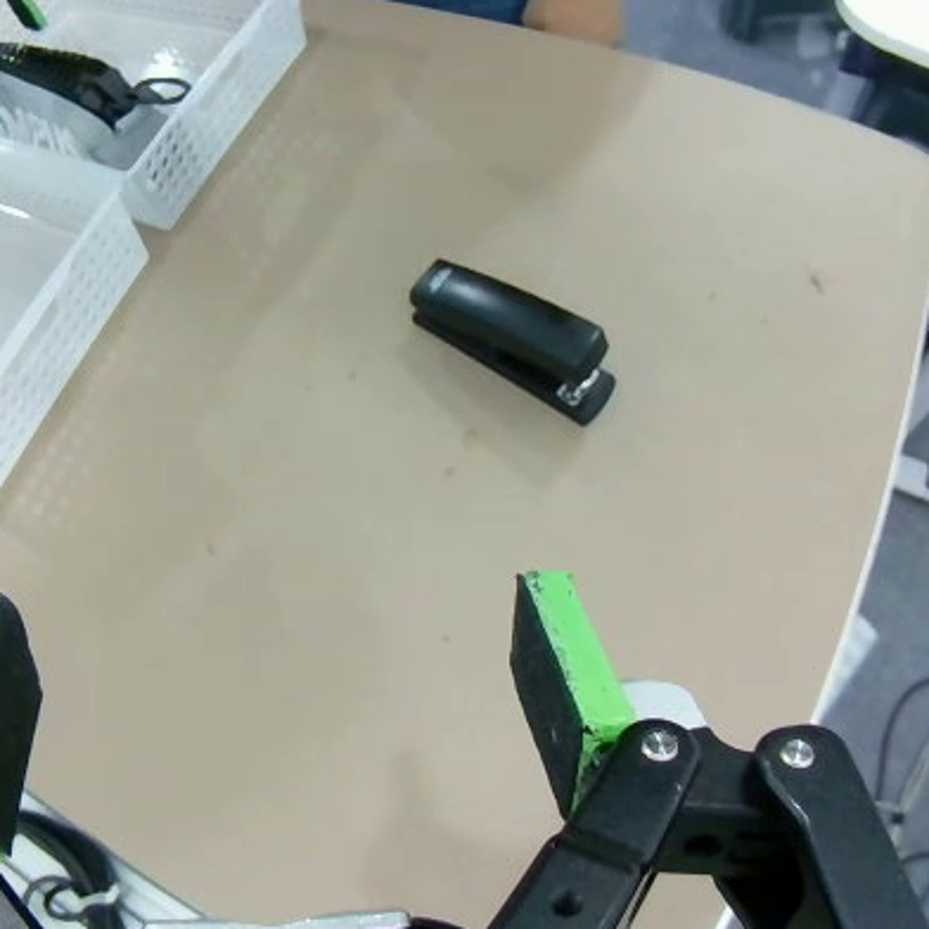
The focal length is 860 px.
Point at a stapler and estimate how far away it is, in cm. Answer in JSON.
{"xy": [515, 342], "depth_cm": 42.7}
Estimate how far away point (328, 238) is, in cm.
53.4
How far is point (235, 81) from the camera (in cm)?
55.4
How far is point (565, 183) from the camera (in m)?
0.517
